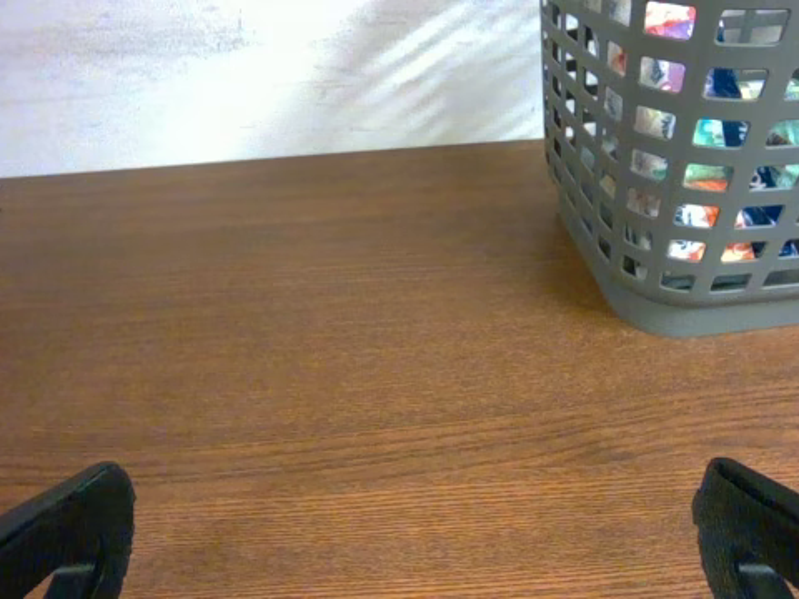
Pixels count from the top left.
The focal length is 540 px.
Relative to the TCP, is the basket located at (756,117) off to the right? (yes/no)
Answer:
yes
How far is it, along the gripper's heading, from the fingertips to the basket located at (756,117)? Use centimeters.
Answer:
about 17.7 cm
